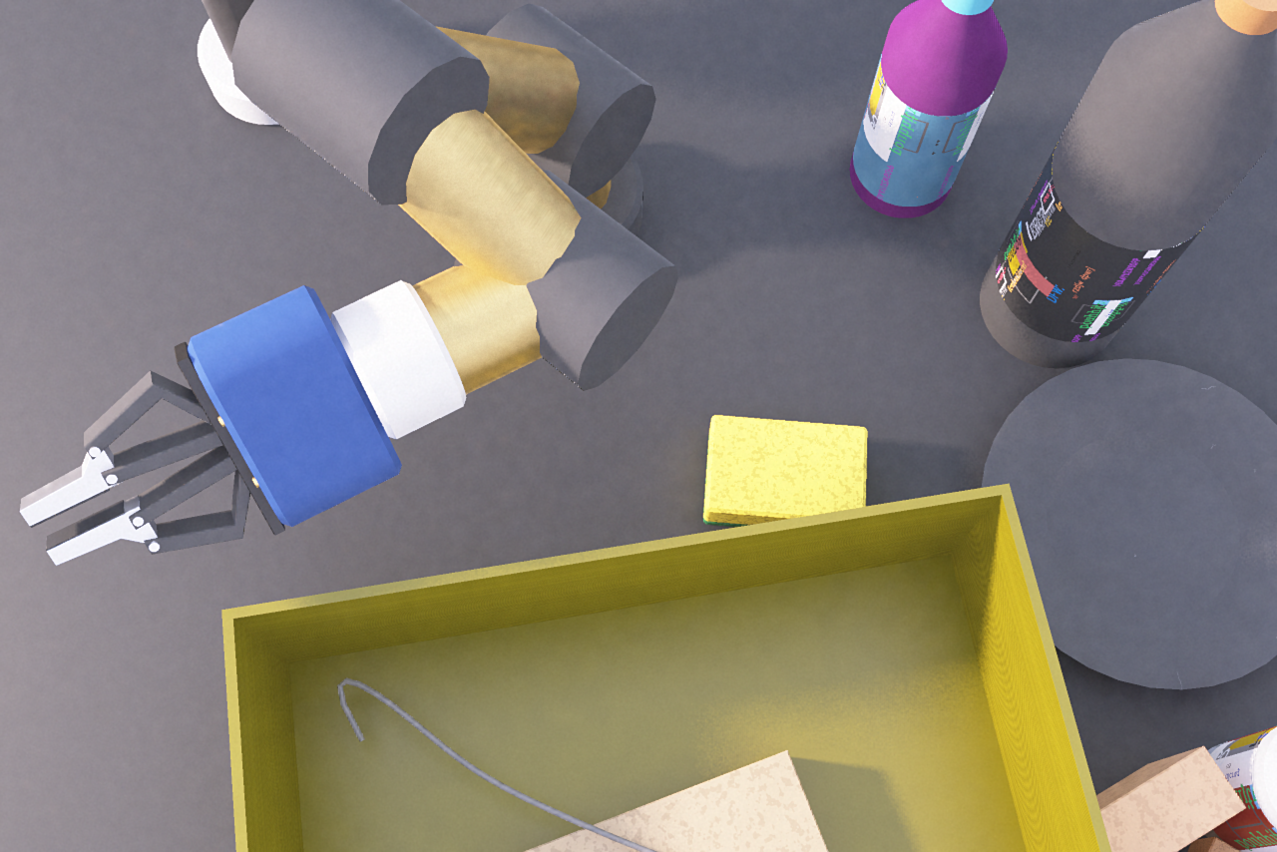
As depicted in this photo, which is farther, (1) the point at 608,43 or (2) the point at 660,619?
(1) the point at 608,43

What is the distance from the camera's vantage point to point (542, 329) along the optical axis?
63.2 cm

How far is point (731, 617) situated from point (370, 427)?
0.855 feet

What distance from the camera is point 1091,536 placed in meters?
0.798

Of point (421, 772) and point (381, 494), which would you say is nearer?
point (421, 772)

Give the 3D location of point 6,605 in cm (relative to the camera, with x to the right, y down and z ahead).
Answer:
(-36.8, 10.4, 78.2)

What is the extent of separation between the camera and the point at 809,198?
882 millimetres

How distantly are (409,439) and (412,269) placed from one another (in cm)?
11.6

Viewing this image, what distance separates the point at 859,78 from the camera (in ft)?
3.002

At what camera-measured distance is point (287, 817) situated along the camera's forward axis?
2.322 feet

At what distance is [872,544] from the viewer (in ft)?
2.417

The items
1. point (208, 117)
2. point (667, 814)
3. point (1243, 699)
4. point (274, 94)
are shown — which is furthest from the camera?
point (208, 117)

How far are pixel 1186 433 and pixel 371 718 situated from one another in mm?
514

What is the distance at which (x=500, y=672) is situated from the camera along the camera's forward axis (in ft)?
2.518

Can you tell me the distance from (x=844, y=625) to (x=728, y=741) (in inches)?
3.77

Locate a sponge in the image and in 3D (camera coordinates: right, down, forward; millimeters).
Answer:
(781, 470), at (84, 26, 784)

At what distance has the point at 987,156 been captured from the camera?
89.4 centimetres

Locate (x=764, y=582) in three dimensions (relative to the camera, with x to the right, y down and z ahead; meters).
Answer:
(0.073, 0.091, 0.779)
